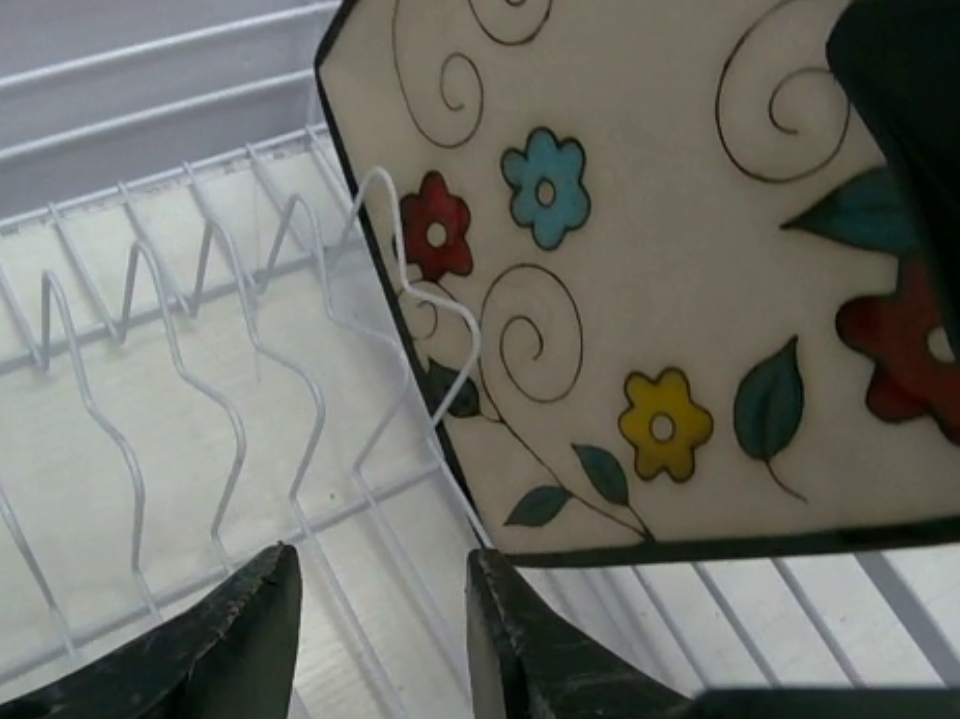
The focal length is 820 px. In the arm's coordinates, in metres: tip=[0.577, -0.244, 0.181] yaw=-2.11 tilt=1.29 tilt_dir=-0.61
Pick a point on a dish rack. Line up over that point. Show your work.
Dish rack: at (40, 419)
Spot straight below the gripper: (296, 689)
Offset right in the picture ~ -0.103 m
Offset up in the picture ~ 0.096 m
Picture right, in the arm's axes = (cos(yaw), sin(yaw)) = (cos(-2.11), sin(-2.11)) = (-0.513, -0.858)
Picture up, in the arm's axes = (-sin(yaw), cos(yaw)) = (0.858, -0.513)
Move = offset right * picture right + offset up * picture up = -0.103 * (-0.513, -0.858) + 0.096 * (0.858, -0.513) = (0.135, 0.039) m
Goal = tip + move = (0.577, -0.244) + (0.135, 0.039) = (0.712, -0.205) m
Length of the move = sqrt(0.135**2 + 0.039**2) = 0.141 m
Already lined up (within 0.02 m)? 0.141 >= 0.02, so no
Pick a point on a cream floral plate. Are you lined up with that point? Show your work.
Cream floral plate: at (639, 175)
Spot straight below the gripper: (296, 689)
Offset right in the picture ~ 0.072 m
Offset up in the picture ~ 0.119 m
Picture right, in the arm's axes = (cos(yaw), sin(yaw)) = (cos(-2.11), sin(-2.11)) = (-0.513, -0.858)
Picture up, in the arm's axes = (-sin(yaw), cos(yaw)) = (0.858, -0.513)
Move = offset right * picture right + offset up * picture up = 0.072 * (-0.513, -0.858) + 0.119 * (0.858, -0.513) = (0.065, -0.123) m
Goal = tip + move = (0.577, -0.244) + (0.065, -0.123) = (0.642, -0.367) m
Length of the move = sqrt(0.065**2 + (-0.123)**2) = 0.139 m
Lined up (within 0.02 m)? 0.139 >= 0.02, so no
